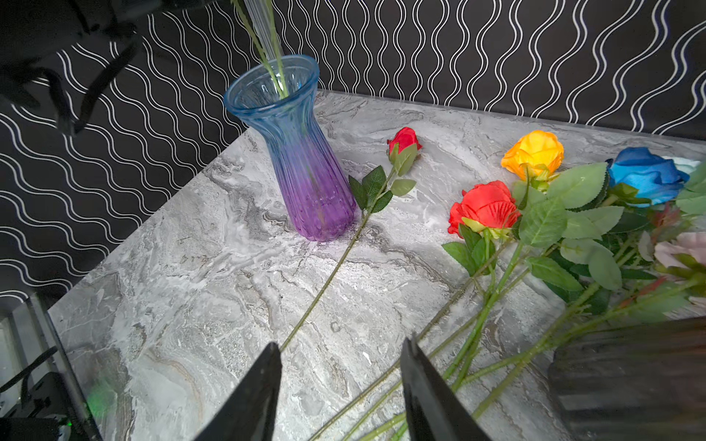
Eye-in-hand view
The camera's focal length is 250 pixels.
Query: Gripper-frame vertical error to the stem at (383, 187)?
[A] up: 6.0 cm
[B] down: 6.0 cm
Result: [B] down: 6.0 cm
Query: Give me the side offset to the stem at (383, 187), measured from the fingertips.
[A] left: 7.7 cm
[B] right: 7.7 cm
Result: [B] right: 7.7 cm
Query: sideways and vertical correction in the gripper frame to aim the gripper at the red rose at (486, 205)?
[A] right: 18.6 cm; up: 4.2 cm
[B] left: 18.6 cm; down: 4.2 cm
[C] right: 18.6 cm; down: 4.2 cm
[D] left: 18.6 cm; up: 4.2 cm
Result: [C] right: 18.6 cm; down: 4.2 cm
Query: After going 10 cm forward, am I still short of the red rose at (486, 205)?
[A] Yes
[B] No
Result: [A] Yes
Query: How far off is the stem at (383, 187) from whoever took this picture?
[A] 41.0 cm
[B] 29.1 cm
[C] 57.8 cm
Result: [A] 41.0 cm
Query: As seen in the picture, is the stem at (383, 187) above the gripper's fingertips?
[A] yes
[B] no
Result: [A] yes
